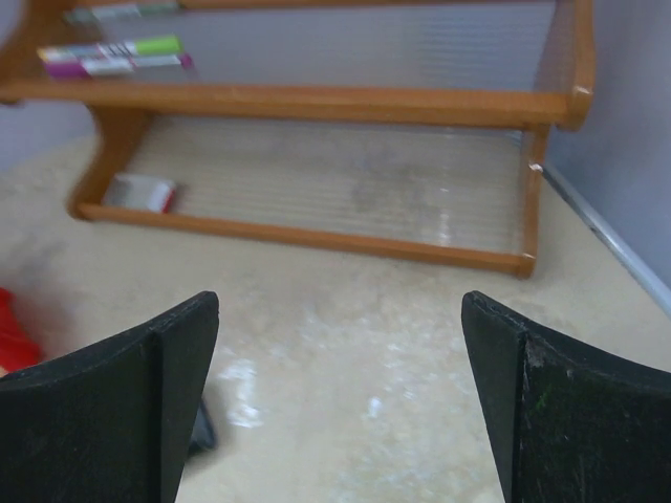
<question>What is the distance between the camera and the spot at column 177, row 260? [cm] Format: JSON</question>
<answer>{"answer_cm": 44.0}</answer>
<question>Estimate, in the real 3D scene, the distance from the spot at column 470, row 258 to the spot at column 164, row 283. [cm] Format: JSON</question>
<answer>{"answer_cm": 30.7}</answer>
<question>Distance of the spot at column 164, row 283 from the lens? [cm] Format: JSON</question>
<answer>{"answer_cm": 42.9}</answer>
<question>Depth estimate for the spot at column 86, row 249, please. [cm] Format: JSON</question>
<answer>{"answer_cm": 47.1}</answer>
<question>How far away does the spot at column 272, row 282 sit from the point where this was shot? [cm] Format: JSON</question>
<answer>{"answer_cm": 40.6}</answer>
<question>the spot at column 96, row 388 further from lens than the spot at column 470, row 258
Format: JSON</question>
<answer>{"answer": false}</answer>
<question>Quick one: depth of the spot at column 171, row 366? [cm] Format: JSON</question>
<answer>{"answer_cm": 10.8}</answer>
